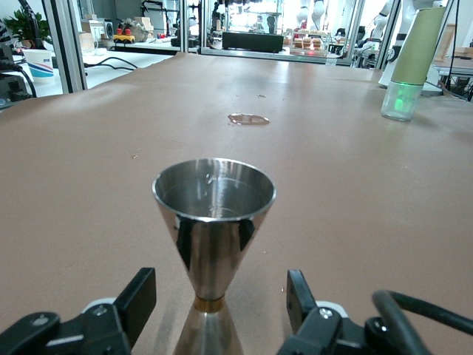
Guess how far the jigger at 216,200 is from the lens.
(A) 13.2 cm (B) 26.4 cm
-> (A)
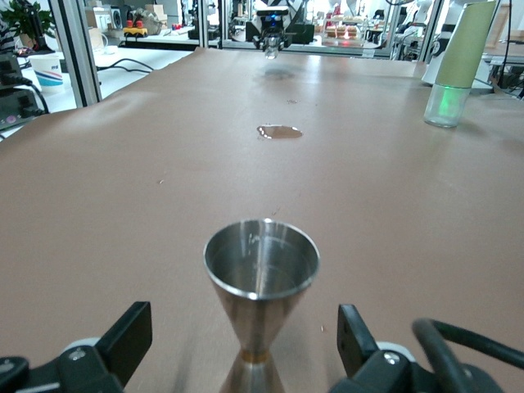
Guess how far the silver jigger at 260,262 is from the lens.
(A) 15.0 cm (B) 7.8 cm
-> (A)
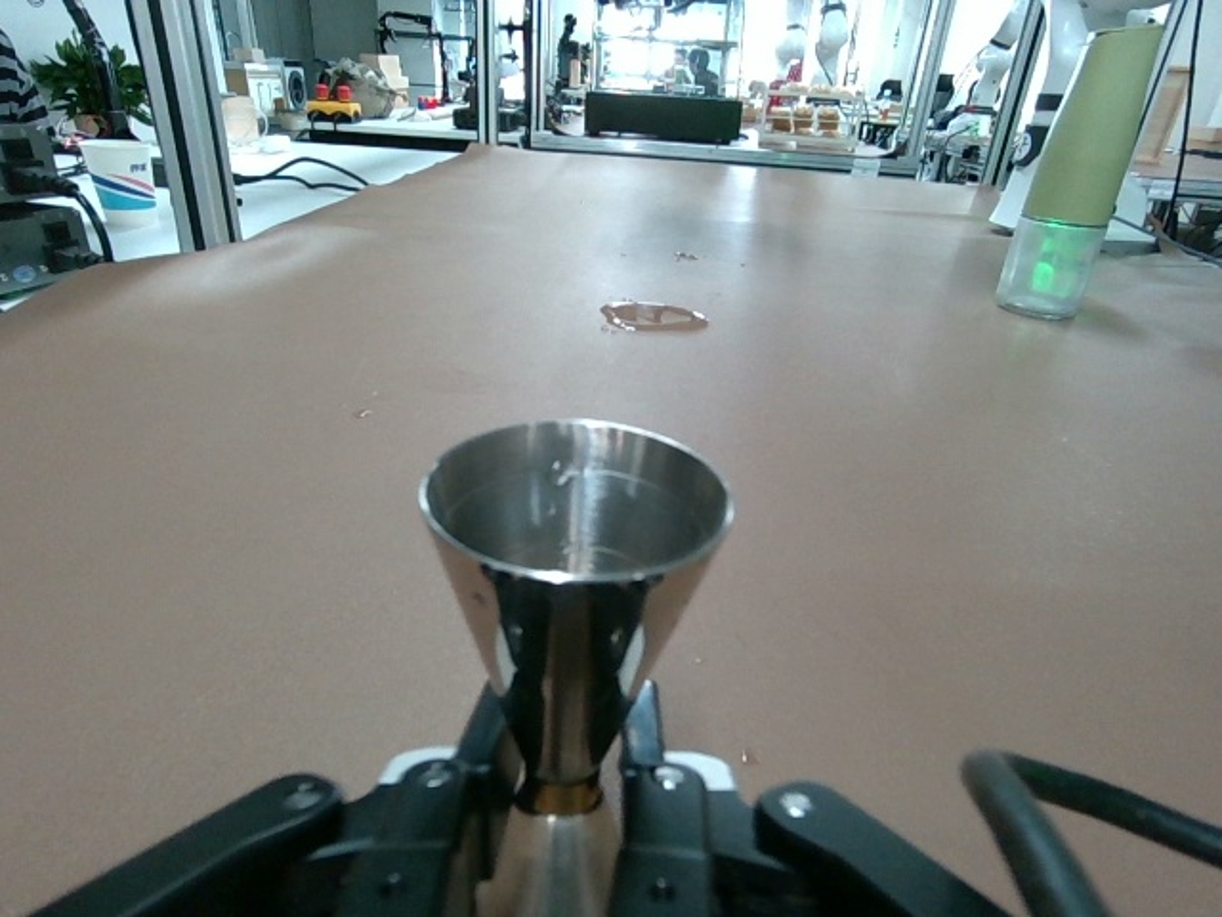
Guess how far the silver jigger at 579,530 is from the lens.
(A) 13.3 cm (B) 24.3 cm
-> (A)
